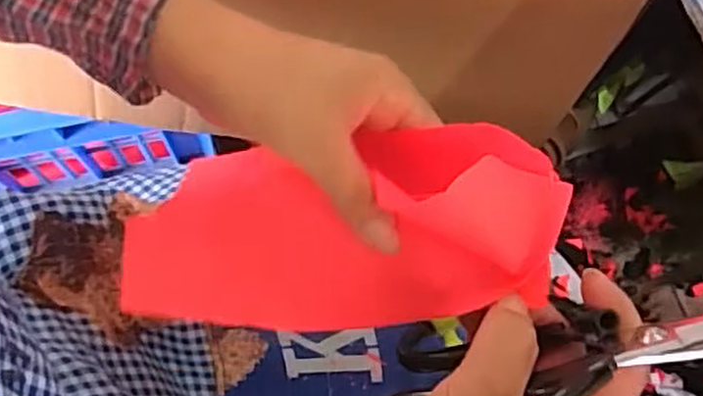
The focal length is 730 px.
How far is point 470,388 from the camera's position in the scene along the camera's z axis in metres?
0.28

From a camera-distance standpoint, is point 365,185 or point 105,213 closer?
point 365,185

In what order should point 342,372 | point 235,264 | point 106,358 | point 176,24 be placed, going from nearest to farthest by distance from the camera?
1. point 176,24
2. point 235,264
3. point 106,358
4. point 342,372

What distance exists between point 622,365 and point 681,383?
2.885 feet

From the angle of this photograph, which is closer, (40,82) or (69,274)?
(69,274)

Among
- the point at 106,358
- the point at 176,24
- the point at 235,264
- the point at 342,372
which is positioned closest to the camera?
the point at 176,24

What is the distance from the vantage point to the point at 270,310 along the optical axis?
13.31 inches

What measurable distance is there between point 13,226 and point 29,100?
13.4 centimetres

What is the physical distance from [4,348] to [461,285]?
0.611 ft

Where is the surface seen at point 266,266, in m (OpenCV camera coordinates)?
(-0.040, 0.032, 0.344)

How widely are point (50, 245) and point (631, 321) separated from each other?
1.040 feet

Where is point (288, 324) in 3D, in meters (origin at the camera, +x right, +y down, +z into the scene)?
(-0.029, 0.059, 0.337)

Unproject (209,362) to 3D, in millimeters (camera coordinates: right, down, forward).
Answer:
(-92, 106, 468)

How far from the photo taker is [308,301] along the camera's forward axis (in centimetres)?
33.9

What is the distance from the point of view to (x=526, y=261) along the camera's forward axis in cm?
31.5

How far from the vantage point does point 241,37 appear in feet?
0.99

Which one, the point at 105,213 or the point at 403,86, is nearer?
the point at 403,86

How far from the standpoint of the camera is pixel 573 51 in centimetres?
48.7

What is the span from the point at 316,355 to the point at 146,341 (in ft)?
0.36

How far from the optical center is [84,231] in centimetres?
43.3

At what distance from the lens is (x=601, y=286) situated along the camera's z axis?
30.8 cm

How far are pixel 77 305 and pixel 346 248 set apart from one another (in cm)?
19.1

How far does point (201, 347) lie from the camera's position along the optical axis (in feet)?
1.52
